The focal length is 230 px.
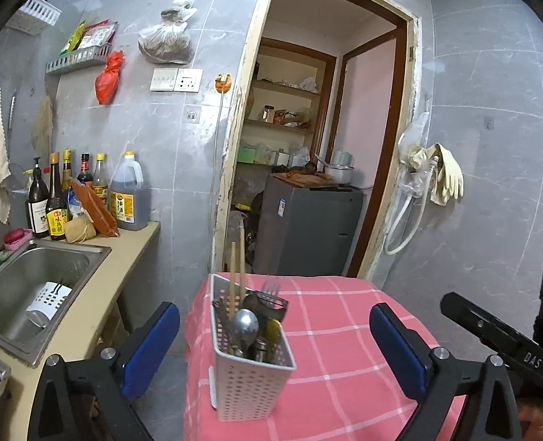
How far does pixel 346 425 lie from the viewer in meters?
0.206

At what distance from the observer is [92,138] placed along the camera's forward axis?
23.60 inches

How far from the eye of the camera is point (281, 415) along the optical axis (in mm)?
228

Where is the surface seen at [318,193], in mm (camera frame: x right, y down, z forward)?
(259, -149, 1251)

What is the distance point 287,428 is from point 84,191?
2.248ft

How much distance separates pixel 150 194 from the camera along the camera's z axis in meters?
0.722

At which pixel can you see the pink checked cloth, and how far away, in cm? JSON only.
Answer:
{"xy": [353, 352], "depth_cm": 35.5}

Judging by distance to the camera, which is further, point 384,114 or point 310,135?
point 310,135

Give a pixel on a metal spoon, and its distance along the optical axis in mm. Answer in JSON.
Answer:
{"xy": [245, 326], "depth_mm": 235}

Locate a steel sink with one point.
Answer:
(36,277)

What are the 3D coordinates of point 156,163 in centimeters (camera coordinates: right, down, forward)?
(-38.8, -19.7, 69.5)

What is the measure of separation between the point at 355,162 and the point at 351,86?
2.244 ft

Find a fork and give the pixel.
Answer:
(271, 287)

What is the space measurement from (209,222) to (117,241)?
33.9 centimetres

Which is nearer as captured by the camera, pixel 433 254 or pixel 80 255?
pixel 80 255

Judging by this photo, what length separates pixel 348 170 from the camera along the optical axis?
4.597 feet

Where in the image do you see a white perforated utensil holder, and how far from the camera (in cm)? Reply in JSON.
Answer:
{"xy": [252, 382], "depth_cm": 17.4}

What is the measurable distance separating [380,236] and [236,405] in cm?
96.8

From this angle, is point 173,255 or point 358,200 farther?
point 358,200

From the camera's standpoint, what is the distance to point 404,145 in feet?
2.718

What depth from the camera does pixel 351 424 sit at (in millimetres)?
207

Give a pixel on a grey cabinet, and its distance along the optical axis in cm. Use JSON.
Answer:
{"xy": [308, 225], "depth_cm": 129.5}

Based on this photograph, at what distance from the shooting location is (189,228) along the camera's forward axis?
795 mm
